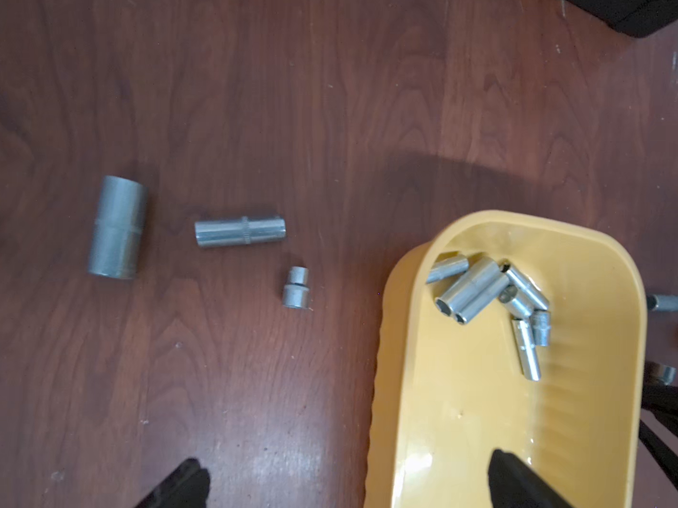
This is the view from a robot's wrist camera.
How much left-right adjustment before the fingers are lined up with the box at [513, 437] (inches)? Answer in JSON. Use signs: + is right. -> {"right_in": 4.9}
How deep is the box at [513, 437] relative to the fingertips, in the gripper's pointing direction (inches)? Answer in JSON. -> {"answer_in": 4.3}
